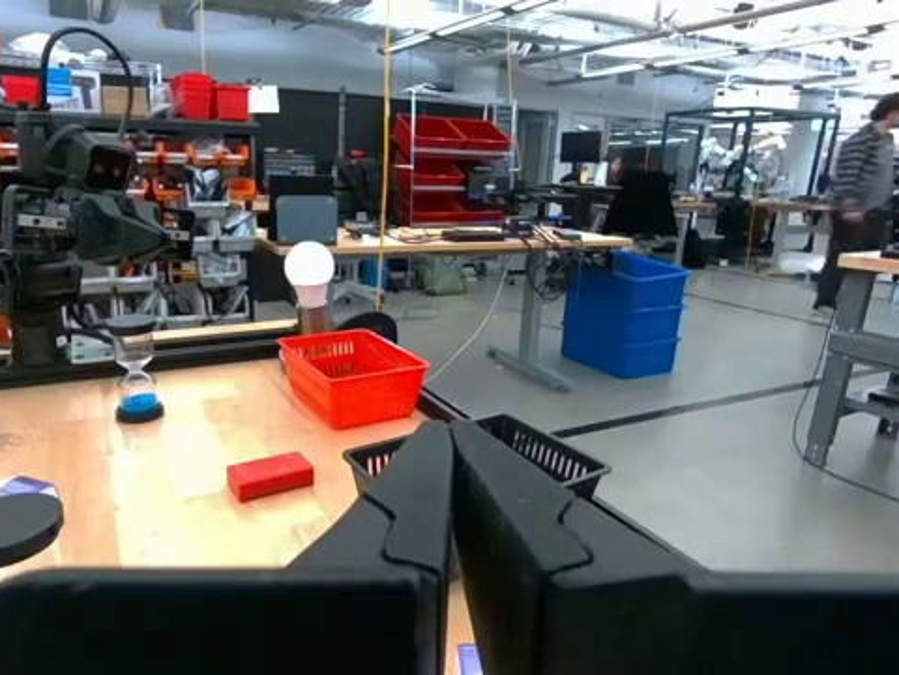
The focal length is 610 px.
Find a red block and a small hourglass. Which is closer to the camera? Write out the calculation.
Red block: at (257, 479), depth: about 46.5 cm
Small hourglass: at (132, 327), depth: about 57.1 cm
Comparison: 46.5 < 57.1
Answer: red block
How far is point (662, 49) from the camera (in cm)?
508.3
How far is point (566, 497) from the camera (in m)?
0.075
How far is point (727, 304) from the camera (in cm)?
477.1
